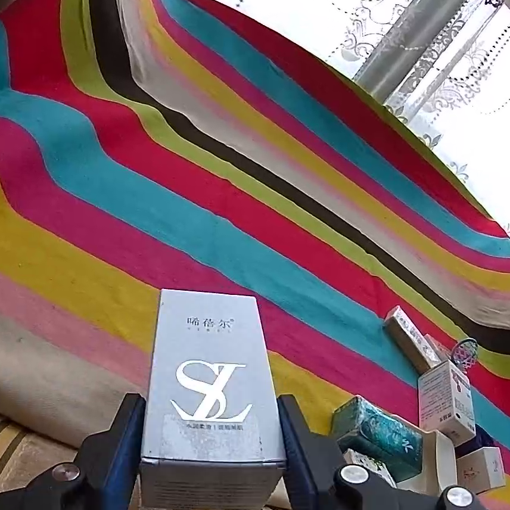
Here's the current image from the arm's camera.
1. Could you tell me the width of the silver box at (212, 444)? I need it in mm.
To fit around the silver box at (212, 444), the fingers should spread 40 mm.
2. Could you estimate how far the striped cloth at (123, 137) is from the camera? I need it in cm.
The camera is separated from the striped cloth at (123, 137) by 29.7 cm.
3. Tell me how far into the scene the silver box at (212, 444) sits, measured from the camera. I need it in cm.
Along the camera's viewing axis, the silver box at (212, 444) is 9.6 cm out.
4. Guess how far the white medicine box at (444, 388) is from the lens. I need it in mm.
The depth of the white medicine box at (444, 388) is 268 mm.
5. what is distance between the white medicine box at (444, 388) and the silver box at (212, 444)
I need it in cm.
Between the white medicine box at (444, 388) and the silver box at (212, 444), the distance is 27.0 cm.
